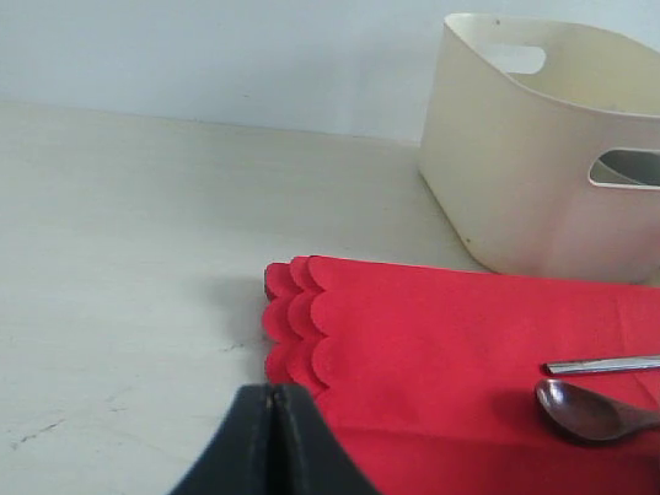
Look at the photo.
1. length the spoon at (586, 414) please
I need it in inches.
2.3 in
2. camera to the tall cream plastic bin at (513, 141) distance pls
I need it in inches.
16.7 in
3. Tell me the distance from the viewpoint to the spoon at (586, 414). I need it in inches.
13.7 in
